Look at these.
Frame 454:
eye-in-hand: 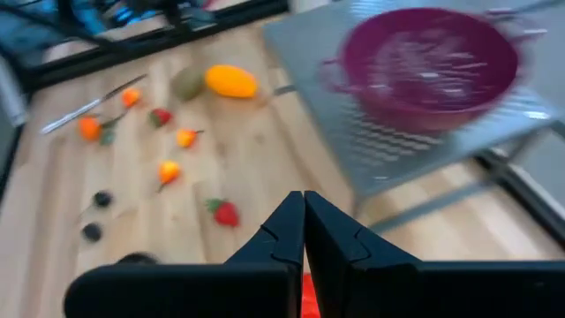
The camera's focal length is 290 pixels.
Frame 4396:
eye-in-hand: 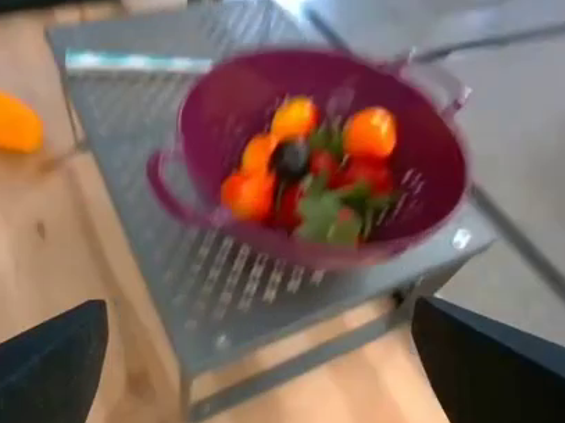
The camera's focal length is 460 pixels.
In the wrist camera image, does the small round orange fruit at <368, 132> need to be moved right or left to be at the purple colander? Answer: left
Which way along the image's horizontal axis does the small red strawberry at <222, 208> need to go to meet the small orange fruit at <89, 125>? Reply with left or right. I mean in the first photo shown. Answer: left
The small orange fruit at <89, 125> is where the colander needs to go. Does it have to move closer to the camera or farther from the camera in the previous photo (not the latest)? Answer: farther
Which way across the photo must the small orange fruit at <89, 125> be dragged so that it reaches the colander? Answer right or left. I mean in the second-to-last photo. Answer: right
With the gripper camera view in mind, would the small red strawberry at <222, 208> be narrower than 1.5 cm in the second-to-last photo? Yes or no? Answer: no
